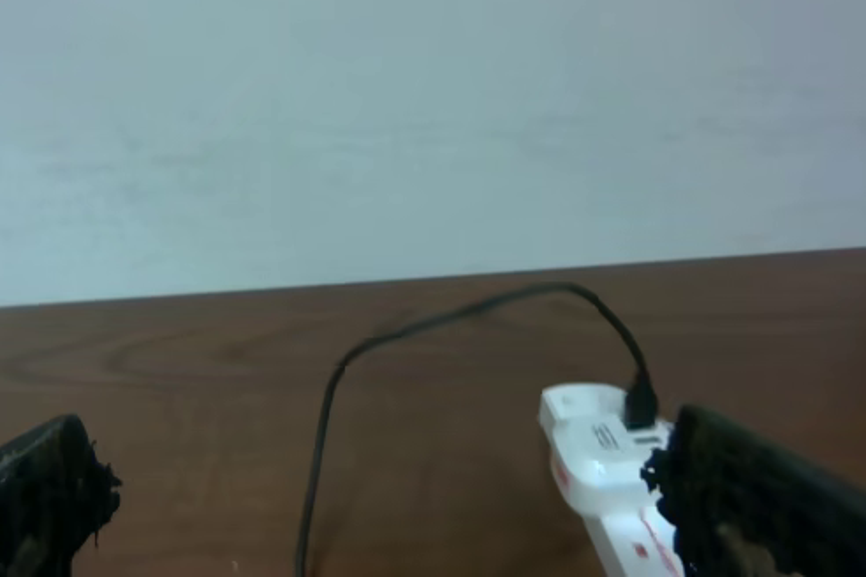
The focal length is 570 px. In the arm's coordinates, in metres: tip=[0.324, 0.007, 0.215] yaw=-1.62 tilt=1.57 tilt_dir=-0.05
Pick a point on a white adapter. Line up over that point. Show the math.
White adapter: pixel (597, 452)
Where the gripper would land: below the picture
Offset right in the picture ≈ 0.106 m
Offset up in the picture ≈ 0.157 m
Picture right, in the arm's axes = (cos(yaw), sin(yaw)) = (cos(-1.62), sin(-1.62)) = (-0.049, -0.999)
Picture up, in the arm's axes = (-sin(yaw), cos(yaw)) = (0.999, -0.049)
Move = offset right * picture right + offset up * picture up = 0.106 * (-0.049, -0.999) + 0.157 * (0.999, -0.049) = (0.152, -0.114) m
Goal = tip + move = (0.324, 0.007) + (0.152, -0.114) = (0.476, -0.107) m
Distance to move = sqrt(0.152^2 + (-0.114)^2) = 0.190 m
Lined up already (within 0.02 m)? 0.190 >= 0.02, so no
